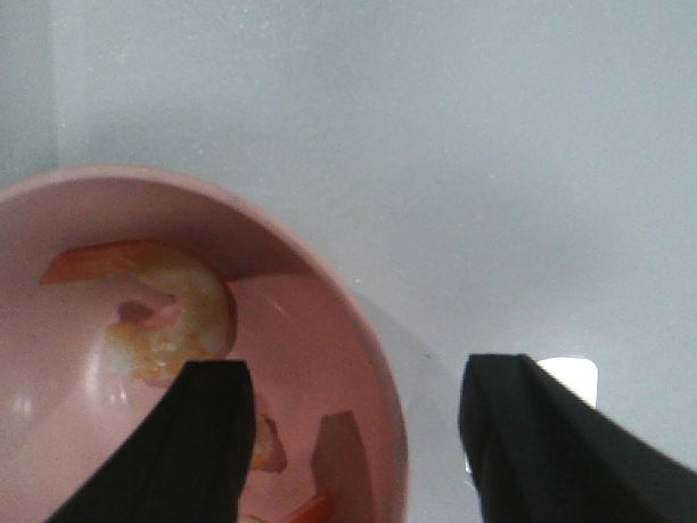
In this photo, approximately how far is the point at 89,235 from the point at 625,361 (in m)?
0.15

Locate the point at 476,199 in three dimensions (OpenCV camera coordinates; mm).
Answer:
(39, -19, 170)

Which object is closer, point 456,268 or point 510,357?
point 510,357

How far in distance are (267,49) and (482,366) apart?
0.12 metres

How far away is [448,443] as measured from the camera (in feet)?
0.58

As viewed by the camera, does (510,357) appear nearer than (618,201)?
Yes

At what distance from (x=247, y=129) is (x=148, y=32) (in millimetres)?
46

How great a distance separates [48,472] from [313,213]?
111 mm

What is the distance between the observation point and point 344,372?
0.554 ft

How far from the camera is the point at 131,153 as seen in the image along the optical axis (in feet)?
0.60

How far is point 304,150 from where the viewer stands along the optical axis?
0.17 metres

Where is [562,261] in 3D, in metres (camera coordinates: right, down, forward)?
(0.064, 0.000, 0.169)

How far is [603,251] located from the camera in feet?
0.55

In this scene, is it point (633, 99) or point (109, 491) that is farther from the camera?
point (633, 99)

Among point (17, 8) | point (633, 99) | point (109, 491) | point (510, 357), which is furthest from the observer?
point (17, 8)

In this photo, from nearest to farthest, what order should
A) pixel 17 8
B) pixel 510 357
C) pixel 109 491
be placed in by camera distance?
pixel 109 491, pixel 510 357, pixel 17 8

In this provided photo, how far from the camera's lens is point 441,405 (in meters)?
0.18

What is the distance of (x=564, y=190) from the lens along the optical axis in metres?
0.17

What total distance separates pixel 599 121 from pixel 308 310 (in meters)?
0.10

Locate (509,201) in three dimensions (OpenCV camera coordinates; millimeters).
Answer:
(49, -18, 169)

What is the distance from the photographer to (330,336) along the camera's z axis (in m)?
0.17

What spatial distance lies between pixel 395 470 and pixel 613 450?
9.4cm

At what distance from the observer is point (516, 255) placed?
17.0cm
